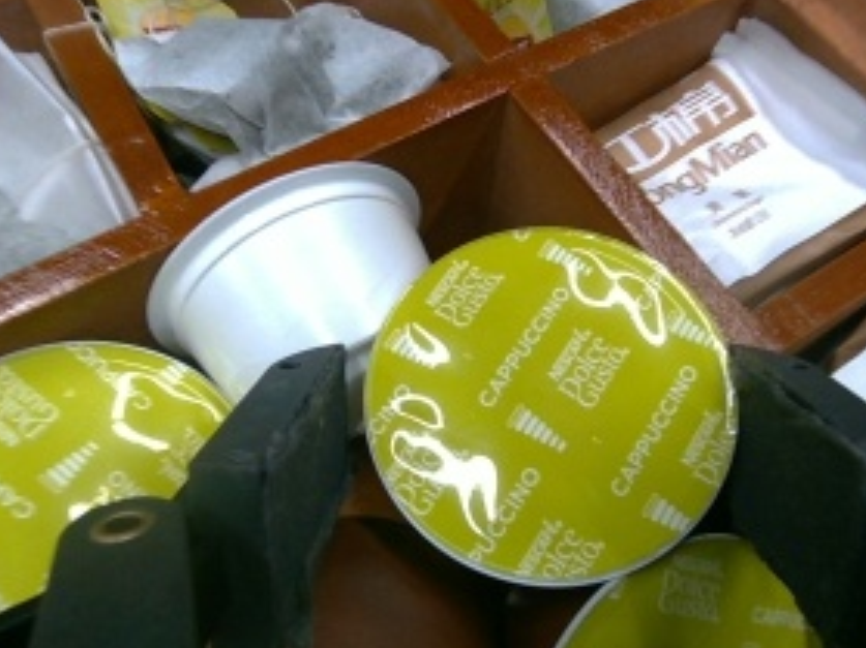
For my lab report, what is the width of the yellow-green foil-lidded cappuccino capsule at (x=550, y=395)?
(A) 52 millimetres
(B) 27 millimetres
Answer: (A)
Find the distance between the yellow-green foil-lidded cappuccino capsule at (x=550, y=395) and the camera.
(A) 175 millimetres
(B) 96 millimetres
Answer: (B)
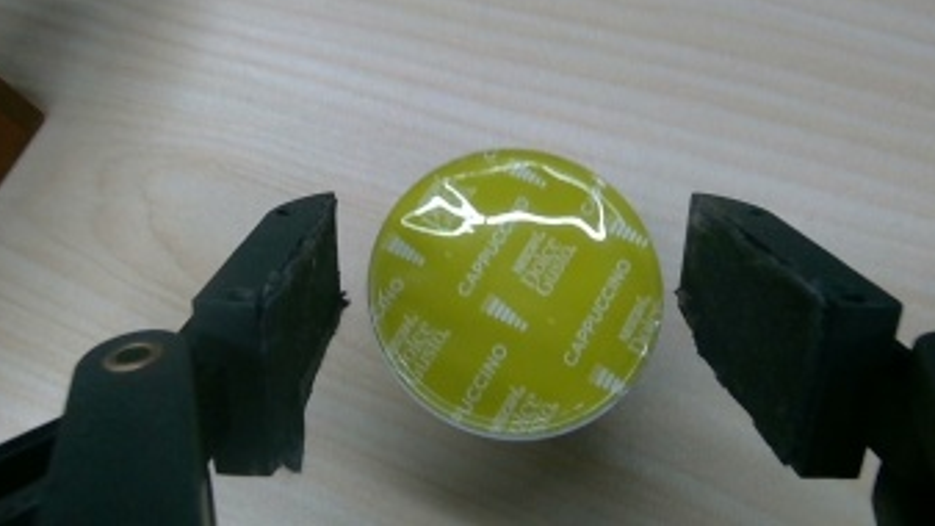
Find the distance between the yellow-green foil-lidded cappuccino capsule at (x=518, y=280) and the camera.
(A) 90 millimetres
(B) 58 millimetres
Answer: (A)
